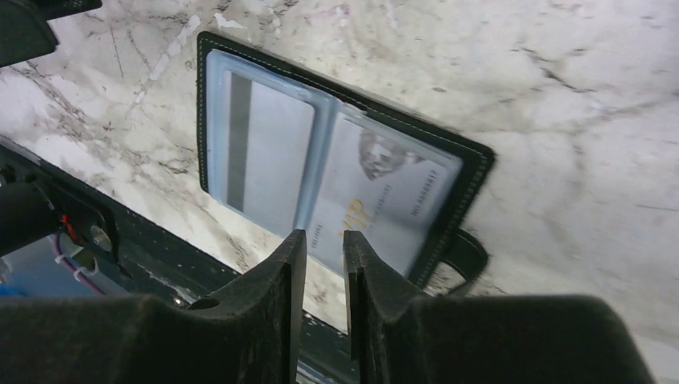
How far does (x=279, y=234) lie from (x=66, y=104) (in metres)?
0.220

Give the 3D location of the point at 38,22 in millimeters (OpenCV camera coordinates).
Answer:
(-86, -49, 97)

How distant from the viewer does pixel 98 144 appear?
0.283 metres

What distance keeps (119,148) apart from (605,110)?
12.06 inches

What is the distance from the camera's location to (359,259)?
105mm

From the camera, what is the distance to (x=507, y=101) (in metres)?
0.131

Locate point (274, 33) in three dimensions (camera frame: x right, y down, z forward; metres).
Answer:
(-0.032, -0.077, 0.164)

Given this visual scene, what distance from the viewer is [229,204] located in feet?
0.725

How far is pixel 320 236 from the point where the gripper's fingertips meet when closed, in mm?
45

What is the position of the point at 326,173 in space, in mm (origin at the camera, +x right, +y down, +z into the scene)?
(-8, -11, 173)

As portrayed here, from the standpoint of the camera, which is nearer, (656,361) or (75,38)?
(656,361)

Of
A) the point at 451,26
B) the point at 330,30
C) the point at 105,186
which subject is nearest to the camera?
the point at 451,26

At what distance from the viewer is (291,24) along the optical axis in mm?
158

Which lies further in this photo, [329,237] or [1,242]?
[1,242]

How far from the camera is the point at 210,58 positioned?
0.175 metres

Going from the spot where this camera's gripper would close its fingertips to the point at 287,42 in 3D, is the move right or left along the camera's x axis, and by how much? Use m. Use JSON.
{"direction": "left", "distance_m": 0.019}

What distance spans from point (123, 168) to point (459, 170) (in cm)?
26.5

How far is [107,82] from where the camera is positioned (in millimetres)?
241

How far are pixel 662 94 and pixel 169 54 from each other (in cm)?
22.9

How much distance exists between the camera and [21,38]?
97mm

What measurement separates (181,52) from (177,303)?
0.800 ft

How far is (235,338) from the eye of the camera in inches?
1.84

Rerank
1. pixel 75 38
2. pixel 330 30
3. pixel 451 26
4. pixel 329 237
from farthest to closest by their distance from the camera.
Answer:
pixel 75 38, pixel 329 237, pixel 330 30, pixel 451 26

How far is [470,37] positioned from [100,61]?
0.240 meters

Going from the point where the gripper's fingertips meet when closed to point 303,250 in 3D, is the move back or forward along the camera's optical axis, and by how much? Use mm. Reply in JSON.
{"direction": "back", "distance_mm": 24}

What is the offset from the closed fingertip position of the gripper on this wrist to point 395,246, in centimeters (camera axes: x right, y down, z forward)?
(3.3, 0.8, 2.3)

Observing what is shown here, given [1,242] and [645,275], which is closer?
[645,275]
